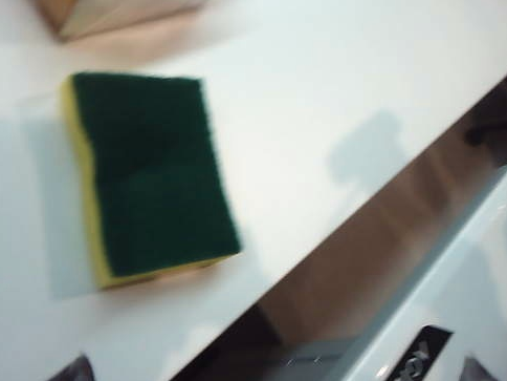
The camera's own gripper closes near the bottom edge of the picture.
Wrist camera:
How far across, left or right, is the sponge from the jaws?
left by 7.3 cm

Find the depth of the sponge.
23.6 cm

